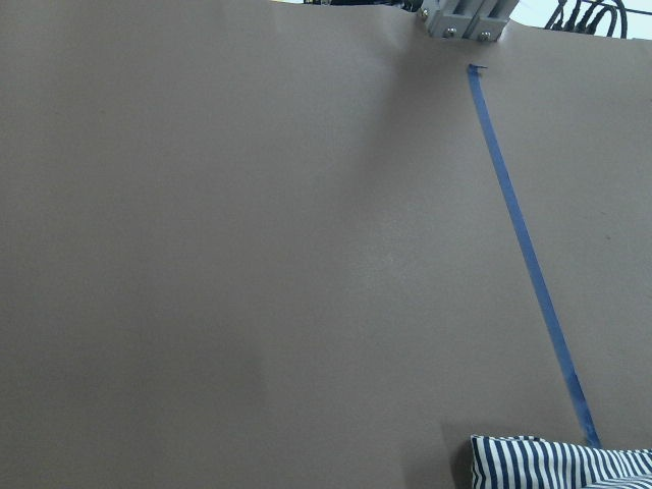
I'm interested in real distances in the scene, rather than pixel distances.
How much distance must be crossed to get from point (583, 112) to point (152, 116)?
1.145 ft

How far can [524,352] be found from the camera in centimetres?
29.8

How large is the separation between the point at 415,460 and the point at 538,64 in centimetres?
35.0

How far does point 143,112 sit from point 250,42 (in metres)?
0.101

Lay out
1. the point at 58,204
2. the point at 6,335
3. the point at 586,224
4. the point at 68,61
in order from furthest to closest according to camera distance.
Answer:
the point at 586,224, the point at 68,61, the point at 58,204, the point at 6,335

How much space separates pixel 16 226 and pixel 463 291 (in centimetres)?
26.6

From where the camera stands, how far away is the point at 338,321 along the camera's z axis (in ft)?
0.916

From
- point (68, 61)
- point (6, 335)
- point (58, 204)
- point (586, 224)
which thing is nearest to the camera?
point (6, 335)

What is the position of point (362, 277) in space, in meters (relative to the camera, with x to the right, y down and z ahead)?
(0.022, 0.019, 0.294)

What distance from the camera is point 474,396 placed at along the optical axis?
279 mm

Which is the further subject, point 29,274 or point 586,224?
point 586,224

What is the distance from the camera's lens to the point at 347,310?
284mm

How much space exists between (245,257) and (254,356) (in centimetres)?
5.9

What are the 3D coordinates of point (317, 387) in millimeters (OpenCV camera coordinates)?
(-5, 77, 261)

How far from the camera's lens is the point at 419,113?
0.362 meters

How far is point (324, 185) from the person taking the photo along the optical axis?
1.038ft

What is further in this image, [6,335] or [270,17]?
[270,17]

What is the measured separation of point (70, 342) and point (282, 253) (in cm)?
12.3

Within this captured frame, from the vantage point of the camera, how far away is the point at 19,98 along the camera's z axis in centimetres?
29.4

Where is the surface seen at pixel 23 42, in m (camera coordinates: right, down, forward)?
(-0.200, -0.136, 0.311)

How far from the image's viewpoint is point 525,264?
1.069 feet

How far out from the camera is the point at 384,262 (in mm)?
302

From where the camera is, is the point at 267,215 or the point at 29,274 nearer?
the point at 29,274
